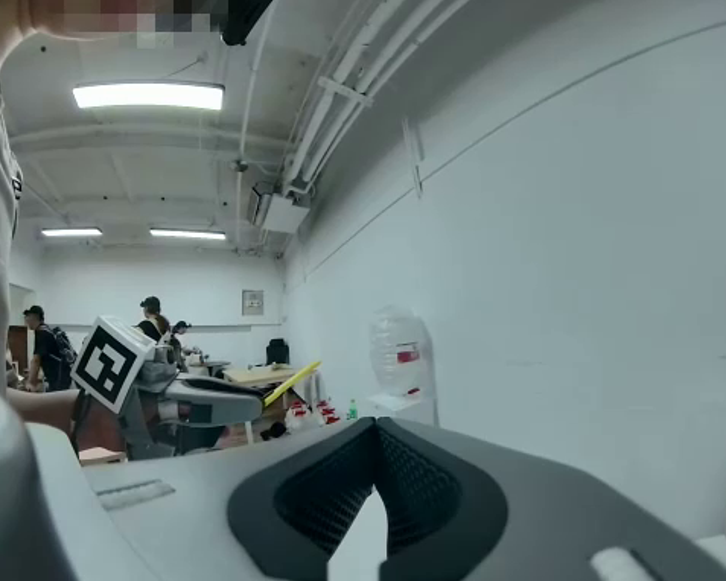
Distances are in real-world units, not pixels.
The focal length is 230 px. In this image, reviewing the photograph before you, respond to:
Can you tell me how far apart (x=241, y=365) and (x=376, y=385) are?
3.917 meters

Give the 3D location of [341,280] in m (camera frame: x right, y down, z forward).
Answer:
(-0.214, -0.100, 2.307)

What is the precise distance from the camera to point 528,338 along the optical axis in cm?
74.2

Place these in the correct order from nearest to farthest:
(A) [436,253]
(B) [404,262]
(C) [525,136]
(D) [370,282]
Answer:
(C) [525,136] < (A) [436,253] < (B) [404,262] < (D) [370,282]

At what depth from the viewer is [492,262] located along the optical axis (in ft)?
2.982

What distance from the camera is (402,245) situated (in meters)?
1.475

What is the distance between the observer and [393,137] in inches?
63.59

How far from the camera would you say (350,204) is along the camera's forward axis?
220.7 cm

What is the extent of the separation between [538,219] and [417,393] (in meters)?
1.016

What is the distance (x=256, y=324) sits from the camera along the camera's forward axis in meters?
4.704

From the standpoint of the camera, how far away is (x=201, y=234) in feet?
10.564

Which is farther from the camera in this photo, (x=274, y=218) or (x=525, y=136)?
(x=274, y=218)

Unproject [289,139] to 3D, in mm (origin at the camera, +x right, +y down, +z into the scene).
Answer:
(-737, -1503, 2058)

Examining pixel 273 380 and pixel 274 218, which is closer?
pixel 273 380

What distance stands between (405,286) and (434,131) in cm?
99.1

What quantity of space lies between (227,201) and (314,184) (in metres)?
1.498

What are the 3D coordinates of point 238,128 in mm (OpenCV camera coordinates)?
(-1355, -1750, 2087)

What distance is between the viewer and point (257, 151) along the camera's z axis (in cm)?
237.3

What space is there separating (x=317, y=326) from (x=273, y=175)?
6.424ft

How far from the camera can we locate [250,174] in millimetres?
2794

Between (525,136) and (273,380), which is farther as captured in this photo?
(273,380)

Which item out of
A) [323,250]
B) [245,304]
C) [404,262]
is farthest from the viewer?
[245,304]

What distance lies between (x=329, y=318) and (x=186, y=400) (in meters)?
2.394
